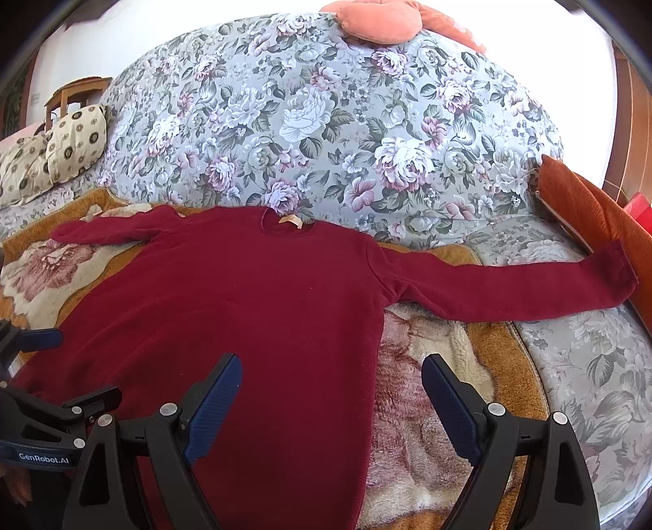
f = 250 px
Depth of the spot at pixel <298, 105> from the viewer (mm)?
427 mm.
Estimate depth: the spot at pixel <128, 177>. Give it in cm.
48.2 cm.
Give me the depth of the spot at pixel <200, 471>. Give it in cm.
12.2 cm.
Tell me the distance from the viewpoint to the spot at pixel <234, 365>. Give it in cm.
10.5 cm.
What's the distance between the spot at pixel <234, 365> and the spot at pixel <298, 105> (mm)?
532 mm.
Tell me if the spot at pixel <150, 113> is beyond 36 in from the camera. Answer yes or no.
No.
